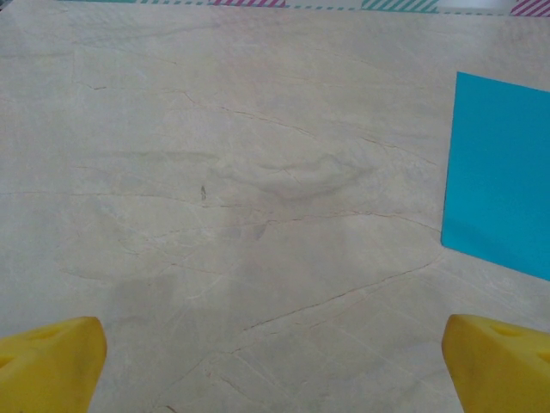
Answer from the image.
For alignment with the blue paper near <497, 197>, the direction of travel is right.
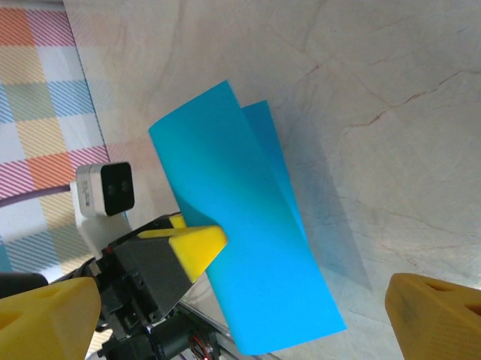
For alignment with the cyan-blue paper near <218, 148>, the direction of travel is left.
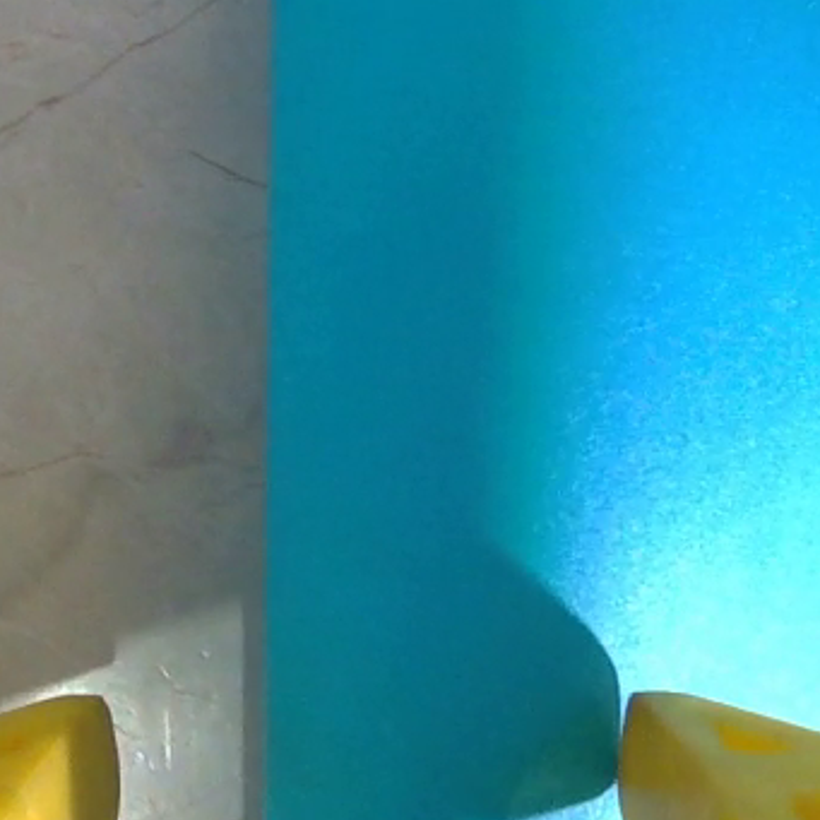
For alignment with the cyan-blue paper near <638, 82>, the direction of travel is right.
